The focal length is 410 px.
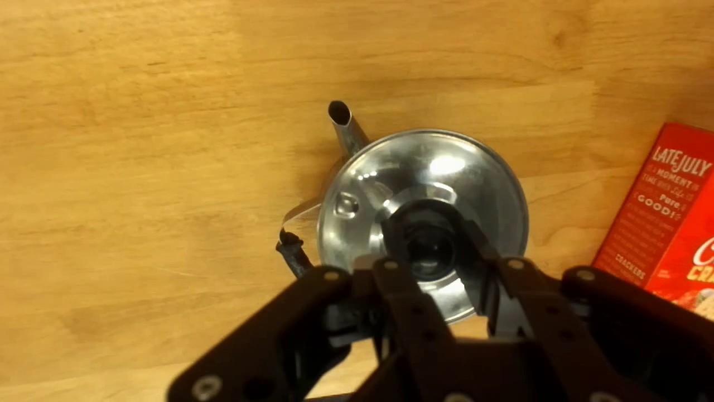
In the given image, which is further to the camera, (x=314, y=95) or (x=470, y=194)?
(x=314, y=95)

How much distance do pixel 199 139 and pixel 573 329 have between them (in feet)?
0.919

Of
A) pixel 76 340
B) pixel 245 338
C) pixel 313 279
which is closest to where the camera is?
pixel 245 338

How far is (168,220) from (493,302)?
27.6 cm

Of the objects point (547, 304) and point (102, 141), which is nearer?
point (547, 304)

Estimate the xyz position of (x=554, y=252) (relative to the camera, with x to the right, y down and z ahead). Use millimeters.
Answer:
(184, 46, 386)

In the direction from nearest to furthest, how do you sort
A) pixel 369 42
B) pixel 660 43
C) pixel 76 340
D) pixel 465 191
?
1. pixel 465 191
2. pixel 369 42
3. pixel 660 43
4. pixel 76 340

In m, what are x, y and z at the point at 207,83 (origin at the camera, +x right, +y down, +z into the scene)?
(-0.106, -0.084, 0.288)

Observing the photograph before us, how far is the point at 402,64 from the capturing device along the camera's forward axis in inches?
11.69

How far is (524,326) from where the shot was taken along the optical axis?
99 mm

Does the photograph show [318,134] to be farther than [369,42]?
Yes

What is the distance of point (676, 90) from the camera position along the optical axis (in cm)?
32.9

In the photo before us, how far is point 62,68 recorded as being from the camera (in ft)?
0.898

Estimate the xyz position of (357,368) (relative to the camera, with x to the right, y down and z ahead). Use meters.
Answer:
(-0.001, 0.171, 0.423)

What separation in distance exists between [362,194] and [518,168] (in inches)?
8.53

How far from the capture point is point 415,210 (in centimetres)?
16.9

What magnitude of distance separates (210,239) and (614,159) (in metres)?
0.348

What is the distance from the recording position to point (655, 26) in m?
0.306

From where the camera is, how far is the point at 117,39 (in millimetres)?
270

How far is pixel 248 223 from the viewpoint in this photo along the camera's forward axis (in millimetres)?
337

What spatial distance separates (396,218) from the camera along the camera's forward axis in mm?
167

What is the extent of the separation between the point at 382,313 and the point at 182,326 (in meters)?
0.328

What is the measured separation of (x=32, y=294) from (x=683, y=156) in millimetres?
537
